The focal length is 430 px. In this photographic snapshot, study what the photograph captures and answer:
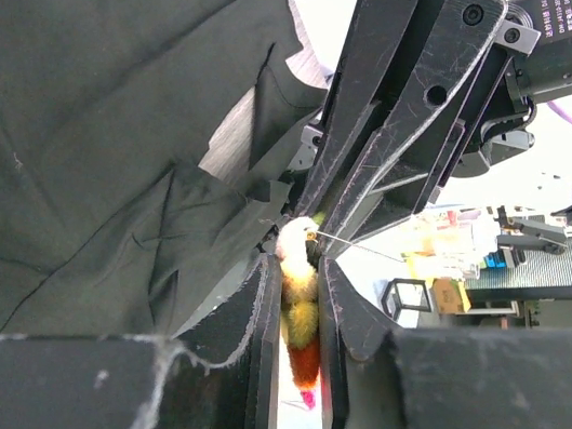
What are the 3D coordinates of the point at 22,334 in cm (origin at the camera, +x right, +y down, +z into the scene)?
(-15.4, 7.0, 25.5)

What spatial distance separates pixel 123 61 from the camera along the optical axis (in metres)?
0.346

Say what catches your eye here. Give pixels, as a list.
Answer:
- thin bare pin (363, 247)

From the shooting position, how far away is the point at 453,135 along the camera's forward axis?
7.68 inches

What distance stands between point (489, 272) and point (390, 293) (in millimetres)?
4023

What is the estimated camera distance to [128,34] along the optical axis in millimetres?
354

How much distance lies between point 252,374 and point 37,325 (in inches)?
9.78

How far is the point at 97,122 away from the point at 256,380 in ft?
0.971

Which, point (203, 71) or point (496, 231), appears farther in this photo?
point (496, 231)

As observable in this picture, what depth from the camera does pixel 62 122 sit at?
29.4 cm

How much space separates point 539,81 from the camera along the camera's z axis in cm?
22.6

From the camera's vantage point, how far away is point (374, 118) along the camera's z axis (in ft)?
0.565

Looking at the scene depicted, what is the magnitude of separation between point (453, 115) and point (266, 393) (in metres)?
0.150

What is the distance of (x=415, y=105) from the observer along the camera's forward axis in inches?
6.38

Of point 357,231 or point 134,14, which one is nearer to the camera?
point 357,231

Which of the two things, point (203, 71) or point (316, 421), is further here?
point (316, 421)

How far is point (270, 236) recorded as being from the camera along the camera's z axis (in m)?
0.478

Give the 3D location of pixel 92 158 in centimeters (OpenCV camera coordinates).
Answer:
(-13.9, -4.0, 31.1)
